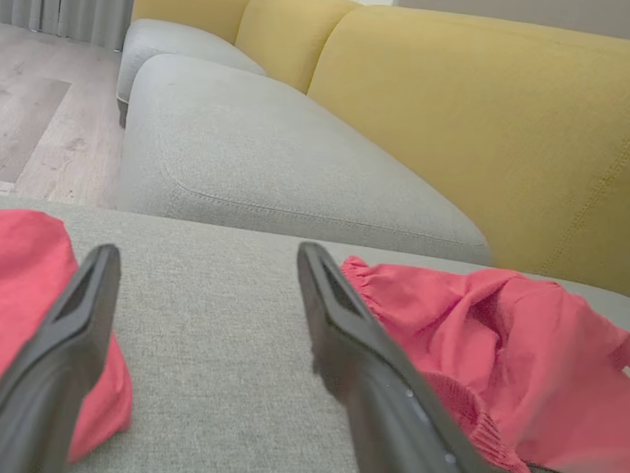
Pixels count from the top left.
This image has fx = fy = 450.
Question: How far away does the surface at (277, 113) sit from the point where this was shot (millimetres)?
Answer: It's roughly 960mm from the lens.

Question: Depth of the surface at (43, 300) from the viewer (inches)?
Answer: I'd estimate 6.9in.

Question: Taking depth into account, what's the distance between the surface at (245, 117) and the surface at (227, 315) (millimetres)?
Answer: About 630mm.

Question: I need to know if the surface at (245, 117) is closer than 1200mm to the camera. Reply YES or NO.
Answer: YES

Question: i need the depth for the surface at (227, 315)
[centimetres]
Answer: That's 28.3cm.

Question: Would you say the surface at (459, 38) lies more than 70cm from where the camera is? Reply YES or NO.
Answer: YES

